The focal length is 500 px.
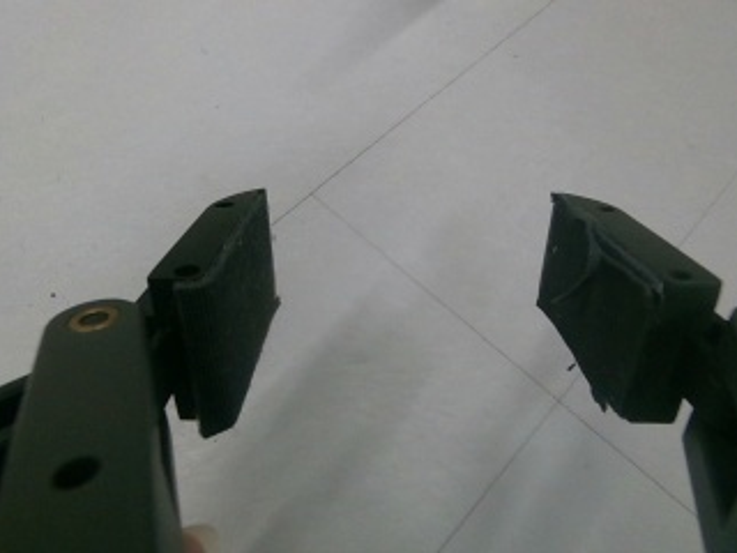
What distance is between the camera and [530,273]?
0.142 metres

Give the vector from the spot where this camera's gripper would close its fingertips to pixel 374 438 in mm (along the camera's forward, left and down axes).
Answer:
(15, 5, 44)

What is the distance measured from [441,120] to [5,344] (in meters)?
0.145

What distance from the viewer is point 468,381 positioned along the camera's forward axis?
128 mm

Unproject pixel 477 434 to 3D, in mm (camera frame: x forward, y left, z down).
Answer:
(122, -27, 39)

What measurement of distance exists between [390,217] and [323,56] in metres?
0.075

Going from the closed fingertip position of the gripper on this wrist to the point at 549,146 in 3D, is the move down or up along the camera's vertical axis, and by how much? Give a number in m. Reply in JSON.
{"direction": "up", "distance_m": 0.038}

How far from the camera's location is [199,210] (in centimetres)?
15.4

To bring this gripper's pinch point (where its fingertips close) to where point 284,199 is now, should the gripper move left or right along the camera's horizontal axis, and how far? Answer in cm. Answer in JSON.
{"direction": "left", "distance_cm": 3.2}

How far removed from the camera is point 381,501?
11.6 cm

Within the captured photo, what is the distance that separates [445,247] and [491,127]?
1.96 inches

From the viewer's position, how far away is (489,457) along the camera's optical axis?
0.392 feet

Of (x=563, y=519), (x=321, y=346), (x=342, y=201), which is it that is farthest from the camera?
(x=342, y=201)

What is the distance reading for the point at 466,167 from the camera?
15.9 cm

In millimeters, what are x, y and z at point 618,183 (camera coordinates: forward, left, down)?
(154, -78, -29)

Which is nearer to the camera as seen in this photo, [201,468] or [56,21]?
[201,468]

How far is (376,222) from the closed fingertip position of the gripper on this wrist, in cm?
4.5

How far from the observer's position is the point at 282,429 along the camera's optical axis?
4.87 inches

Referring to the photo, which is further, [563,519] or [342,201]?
[342,201]

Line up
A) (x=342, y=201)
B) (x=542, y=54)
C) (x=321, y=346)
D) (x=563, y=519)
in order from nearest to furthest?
(x=563, y=519) → (x=321, y=346) → (x=342, y=201) → (x=542, y=54)

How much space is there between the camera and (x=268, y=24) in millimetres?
192

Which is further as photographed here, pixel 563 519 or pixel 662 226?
pixel 662 226

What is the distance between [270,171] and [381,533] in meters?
0.109

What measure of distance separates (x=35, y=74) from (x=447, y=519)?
0.664 feet

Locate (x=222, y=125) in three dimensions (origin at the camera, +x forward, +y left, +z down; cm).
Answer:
(17.0, 4.9, -5.1)

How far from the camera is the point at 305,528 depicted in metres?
0.113
